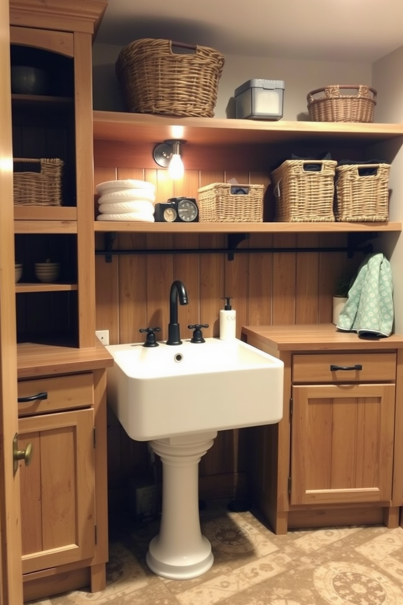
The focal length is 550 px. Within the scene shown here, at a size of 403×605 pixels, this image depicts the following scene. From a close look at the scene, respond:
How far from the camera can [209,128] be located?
2.22 meters

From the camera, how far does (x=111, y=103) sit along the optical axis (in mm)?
2413

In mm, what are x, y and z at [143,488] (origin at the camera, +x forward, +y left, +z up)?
(2462, 256, -830)

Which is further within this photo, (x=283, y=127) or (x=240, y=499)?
(x=240, y=499)

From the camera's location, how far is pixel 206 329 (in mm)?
2614

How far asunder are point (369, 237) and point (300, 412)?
0.95 m

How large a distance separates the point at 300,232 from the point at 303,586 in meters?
1.52

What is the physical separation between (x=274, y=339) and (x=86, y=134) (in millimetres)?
1091

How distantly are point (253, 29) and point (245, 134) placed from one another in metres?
0.41

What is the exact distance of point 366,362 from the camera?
2.33 m

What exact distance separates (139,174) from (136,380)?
1048mm

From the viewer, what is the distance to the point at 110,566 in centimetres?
216

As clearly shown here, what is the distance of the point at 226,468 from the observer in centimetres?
274

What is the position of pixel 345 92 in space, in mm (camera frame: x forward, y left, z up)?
(2647, -683, 996)

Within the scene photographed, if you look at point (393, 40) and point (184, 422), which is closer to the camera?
point (184, 422)

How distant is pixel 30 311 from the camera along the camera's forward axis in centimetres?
237

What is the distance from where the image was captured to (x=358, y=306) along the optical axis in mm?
2488

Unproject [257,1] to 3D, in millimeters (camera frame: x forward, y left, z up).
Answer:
(2030, -203, 1096)

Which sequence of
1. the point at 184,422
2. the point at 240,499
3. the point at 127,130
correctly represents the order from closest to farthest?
the point at 184,422, the point at 127,130, the point at 240,499

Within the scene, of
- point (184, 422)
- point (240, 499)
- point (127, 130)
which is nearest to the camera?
point (184, 422)

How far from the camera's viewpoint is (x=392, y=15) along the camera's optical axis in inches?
84.7

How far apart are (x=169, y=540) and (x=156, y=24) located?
2.03 m
